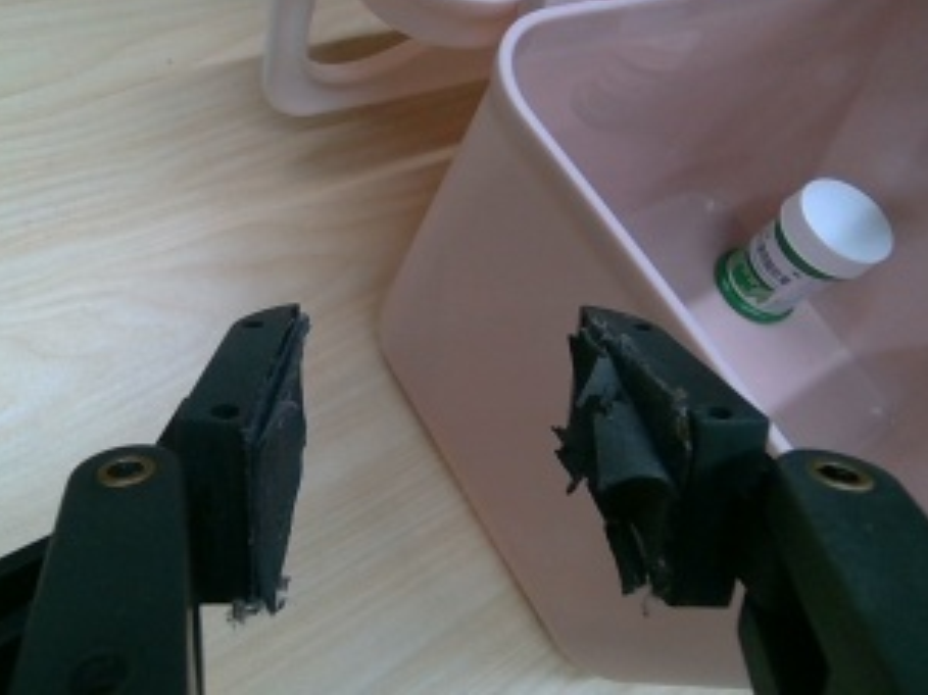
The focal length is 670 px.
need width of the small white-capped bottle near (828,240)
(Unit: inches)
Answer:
1.3 inches
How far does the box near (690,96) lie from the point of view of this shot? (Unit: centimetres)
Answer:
23.5 centimetres
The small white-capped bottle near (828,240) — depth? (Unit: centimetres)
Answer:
25.2 centimetres
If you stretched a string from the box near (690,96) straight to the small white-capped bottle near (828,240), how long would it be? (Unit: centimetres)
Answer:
8.0 centimetres
